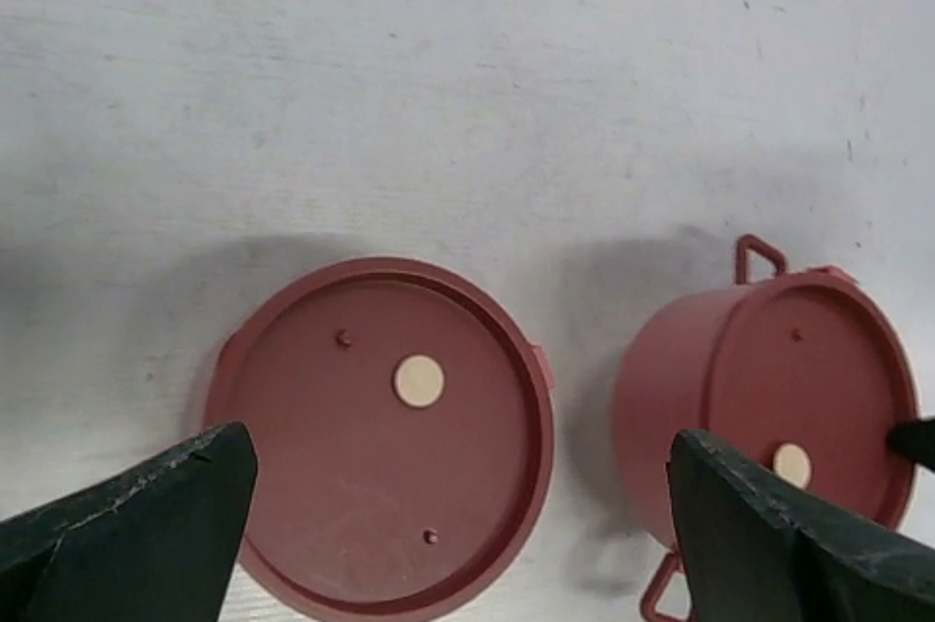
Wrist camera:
### Along the approach axis only, how far from the fingertips to the red disc lid at <389, 390>?
4.1 inches

### Tell me the sideways offset of the red disc lid at <389, 390> relative to the end effector.
1.3 inches left

